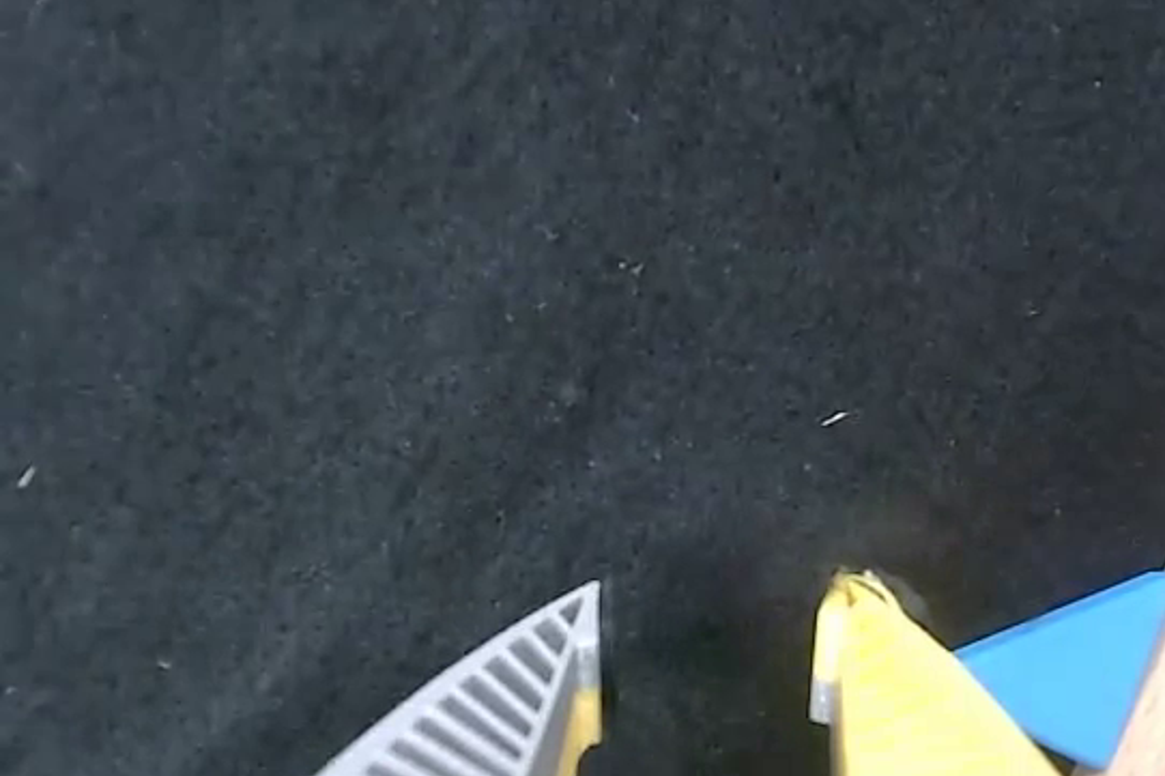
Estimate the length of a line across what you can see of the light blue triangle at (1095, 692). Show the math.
Physical span ≈ 2.3 cm
Endpoints: (1061, 606), (1117, 746)
Span in pixels = √((1117 − 1061)² + (746 − 606)²) = 151 px
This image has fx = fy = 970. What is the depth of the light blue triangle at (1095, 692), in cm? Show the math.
Depth = focal length × physical span / span in pixels = 970 × 2.3 / 151 = 14.8 cm
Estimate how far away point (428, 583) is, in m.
0.150
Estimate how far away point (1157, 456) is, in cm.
16.4
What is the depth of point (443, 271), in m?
0.153
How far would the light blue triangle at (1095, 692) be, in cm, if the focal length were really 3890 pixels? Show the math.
Depth = focal length × physical span / span in pixels = 3890 × 2.3 / 151 = 59.3 cm
